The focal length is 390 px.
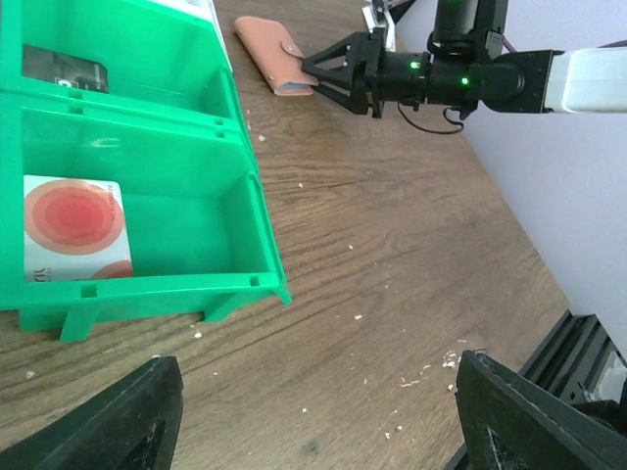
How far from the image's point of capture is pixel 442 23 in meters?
0.400

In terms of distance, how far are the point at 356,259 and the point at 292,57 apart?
0.898 ft

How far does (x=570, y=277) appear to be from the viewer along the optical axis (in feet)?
2.297

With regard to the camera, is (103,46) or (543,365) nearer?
(103,46)

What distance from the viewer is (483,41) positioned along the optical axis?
0.389 meters

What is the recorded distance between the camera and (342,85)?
454mm

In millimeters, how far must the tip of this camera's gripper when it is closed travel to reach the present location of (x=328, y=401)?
241

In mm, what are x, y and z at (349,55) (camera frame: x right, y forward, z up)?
(37, 447, 214)

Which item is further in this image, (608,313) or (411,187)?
(608,313)

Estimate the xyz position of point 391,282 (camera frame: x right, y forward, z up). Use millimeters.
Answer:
(82, 426, -49)

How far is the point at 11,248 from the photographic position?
0.171m

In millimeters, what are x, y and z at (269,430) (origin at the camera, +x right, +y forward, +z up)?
(-35, 278, -140)

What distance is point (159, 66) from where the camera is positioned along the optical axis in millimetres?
340

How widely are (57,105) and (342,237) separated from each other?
275 mm

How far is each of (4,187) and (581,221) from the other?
2.587 ft

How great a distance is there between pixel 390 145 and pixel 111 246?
1.396ft

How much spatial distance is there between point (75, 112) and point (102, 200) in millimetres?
56

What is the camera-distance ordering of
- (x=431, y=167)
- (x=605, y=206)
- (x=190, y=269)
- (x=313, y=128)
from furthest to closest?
(x=605, y=206)
(x=431, y=167)
(x=313, y=128)
(x=190, y=269)

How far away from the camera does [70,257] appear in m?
0.222

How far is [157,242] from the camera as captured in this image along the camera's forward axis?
0.293 meters

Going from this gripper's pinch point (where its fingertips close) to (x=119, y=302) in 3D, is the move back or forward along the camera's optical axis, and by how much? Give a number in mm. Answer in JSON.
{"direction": "forward", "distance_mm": 97}

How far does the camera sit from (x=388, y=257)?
44.3 cm

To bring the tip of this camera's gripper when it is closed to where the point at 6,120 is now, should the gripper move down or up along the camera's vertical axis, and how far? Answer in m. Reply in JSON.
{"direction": "up", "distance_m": 0.095}

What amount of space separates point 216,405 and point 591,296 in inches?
27.67

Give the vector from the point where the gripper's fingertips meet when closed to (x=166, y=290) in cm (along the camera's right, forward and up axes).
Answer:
(-8.0, 10.6, 0.7)

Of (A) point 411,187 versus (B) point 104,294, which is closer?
(B) point 104,294

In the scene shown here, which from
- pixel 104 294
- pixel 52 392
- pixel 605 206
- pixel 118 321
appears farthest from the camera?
pixel 605 206
